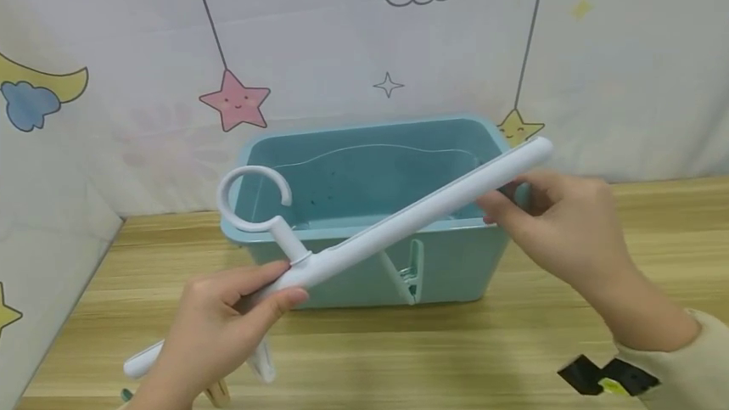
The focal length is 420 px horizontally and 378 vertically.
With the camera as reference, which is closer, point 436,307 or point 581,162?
point 436,307

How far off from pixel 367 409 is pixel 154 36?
56.1cm

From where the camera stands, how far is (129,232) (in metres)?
0.67

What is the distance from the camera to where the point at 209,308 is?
260 mm

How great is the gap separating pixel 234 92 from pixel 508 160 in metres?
0.43

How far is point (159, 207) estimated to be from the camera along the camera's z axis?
0.69m

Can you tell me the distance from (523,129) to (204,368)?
0.58 meters

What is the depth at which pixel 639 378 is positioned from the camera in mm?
303

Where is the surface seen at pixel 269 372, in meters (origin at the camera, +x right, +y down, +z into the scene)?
(-0.076, 0.148, 0.317)

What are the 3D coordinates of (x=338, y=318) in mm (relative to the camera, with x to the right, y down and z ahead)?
(-32, 157, 508)

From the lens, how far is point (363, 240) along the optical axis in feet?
0.98

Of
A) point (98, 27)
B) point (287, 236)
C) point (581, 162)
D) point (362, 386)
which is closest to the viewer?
point (287, 236)

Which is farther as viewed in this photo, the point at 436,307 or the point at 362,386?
the point at 436,307

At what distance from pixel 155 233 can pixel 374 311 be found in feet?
1.33

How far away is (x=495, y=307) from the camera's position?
1.706 feet

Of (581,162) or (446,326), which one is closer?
(446,326)

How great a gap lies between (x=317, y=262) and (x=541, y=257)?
0.520 feet

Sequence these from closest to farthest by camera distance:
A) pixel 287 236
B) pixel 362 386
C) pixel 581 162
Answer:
pixel 287 236 → pixel 362 386 → pixel 581 162

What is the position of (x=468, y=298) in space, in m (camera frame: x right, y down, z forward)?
(0.128, 0.129, 0.533)

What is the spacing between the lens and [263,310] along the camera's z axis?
28.2cm

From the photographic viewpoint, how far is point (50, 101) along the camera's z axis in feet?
1.80

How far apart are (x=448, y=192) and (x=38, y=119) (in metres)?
0.58

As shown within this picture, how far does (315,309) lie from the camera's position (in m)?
0.51
